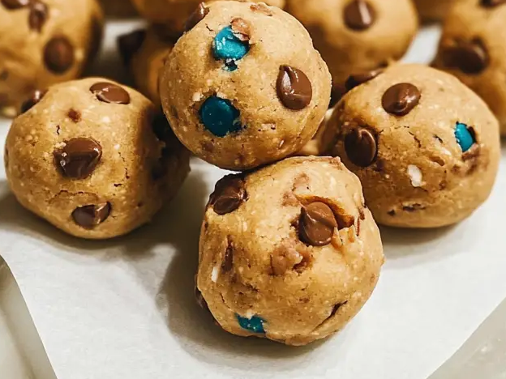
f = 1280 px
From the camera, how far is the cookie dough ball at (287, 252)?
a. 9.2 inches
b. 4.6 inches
a. 9.2 inches
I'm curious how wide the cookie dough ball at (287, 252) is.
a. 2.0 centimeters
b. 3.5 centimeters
b. 3.5 centimeters
